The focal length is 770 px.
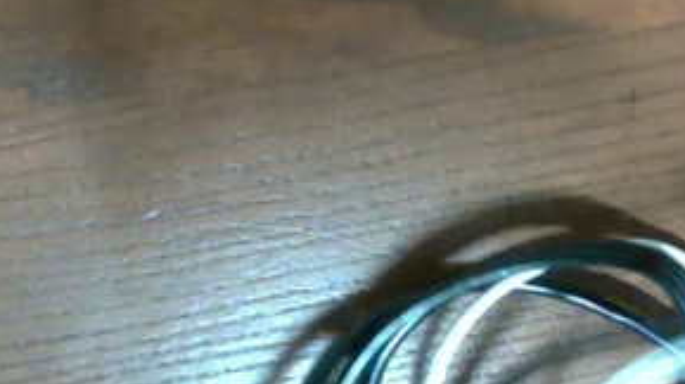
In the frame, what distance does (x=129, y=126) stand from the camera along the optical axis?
0.542ft

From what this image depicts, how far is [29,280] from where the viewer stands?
16.8cm

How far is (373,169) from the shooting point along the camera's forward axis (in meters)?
0.171

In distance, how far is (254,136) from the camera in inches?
6.60

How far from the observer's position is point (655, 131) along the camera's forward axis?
0.176 metres

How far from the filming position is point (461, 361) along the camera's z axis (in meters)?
0.180

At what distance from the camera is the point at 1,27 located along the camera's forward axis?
16.0 cm

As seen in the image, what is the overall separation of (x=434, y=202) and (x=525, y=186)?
0.022 metres

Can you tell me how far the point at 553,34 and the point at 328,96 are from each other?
53mm

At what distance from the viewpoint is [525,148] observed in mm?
174

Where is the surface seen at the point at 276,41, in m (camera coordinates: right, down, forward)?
(-0.013, -0.031, 0.165)

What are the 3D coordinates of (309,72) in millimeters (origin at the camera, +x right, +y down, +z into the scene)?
(-6, -25, 167)

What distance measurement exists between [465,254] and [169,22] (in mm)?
80

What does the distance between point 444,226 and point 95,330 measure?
0.249ft

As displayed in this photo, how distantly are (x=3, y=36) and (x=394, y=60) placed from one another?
0.075 meters

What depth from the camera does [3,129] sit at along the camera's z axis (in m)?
0.163

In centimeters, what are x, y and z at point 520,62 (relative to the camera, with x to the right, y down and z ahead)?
(4.1, -2.9, 17.1)
